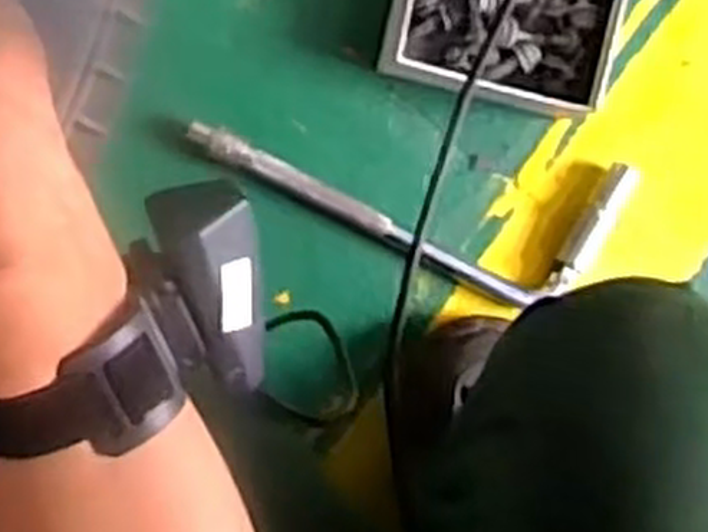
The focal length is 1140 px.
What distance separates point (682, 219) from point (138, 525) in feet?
1.88

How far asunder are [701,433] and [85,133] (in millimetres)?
286

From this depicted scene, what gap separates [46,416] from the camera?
33.0 centimetres

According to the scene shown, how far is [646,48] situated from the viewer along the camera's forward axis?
32.66 inches

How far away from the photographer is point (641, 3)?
82.5 centimetres

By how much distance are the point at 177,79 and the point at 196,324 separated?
0.40 m

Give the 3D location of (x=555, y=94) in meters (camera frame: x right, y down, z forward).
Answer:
(0.130, -0.113, 0.773)

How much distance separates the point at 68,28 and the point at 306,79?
0.29 m

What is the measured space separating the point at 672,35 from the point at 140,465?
59.6 centimetres

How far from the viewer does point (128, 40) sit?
50.7 cm

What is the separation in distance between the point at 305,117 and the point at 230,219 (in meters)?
0.41

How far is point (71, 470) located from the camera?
0.33m

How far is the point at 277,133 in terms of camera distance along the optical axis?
760 millimetres

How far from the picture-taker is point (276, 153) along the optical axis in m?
0.76

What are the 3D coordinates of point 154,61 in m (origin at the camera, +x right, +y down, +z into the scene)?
(-0.129, -0.132, 0.726)

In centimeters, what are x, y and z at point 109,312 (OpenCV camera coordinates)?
(-7.3, 1.4, 33.5)

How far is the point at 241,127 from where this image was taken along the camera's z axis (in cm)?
75.3

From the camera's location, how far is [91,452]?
334 mm

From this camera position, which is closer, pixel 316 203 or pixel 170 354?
pixel 170 354

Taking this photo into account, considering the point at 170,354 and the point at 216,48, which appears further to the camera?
the point at 216,48
